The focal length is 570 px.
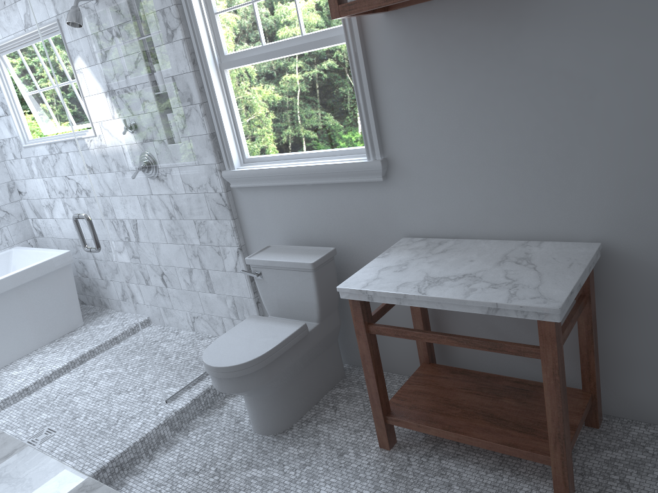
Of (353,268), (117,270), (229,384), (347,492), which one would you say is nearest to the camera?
(347,492)

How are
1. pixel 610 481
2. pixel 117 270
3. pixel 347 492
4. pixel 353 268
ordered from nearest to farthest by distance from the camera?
pixel 610 481 < pixel 347 492 < pixel 353 268 < pixel 117 270

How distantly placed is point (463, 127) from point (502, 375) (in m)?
1.07

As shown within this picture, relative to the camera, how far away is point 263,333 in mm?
2634

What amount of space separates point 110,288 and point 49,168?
54.8 inches

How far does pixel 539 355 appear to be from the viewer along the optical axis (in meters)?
1.83

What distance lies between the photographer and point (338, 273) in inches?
115

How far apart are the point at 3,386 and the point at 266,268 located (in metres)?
2.99

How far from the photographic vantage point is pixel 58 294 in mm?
5234

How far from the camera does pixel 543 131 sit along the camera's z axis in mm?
2058

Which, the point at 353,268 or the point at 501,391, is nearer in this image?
the point at 501,391

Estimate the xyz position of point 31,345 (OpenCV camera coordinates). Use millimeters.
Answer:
(-2587, 859, 4960)

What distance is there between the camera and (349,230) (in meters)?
2.76

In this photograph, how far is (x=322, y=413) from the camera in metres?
2.74

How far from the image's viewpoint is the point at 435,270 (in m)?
2.14

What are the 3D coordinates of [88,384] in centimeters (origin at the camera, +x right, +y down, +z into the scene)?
(-193, 111, 458)

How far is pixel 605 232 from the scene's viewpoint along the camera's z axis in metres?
2.06

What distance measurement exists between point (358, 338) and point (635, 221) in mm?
1086

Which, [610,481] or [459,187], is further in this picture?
[459,187]

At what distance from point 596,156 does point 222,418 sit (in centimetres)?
208

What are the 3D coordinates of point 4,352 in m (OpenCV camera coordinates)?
(-2.72, 0.89, 4.79)

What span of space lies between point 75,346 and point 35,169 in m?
2.05

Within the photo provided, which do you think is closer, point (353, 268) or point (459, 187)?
point (459, 187)
